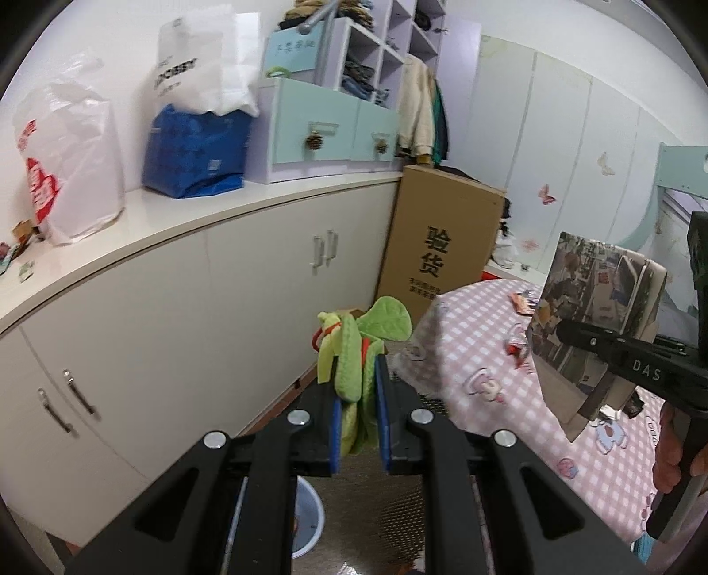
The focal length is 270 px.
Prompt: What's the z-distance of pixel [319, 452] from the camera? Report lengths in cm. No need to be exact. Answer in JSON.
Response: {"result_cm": 6}

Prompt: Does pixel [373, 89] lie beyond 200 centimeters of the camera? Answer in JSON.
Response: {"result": false}

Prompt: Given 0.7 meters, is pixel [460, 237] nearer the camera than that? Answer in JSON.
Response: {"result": false}

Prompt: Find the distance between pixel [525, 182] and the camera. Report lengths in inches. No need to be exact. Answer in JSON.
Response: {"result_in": 53}

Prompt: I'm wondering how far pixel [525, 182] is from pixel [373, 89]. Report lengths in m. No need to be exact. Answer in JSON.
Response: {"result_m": 1.11}

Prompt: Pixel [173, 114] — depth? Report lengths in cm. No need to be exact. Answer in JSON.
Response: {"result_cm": 40}

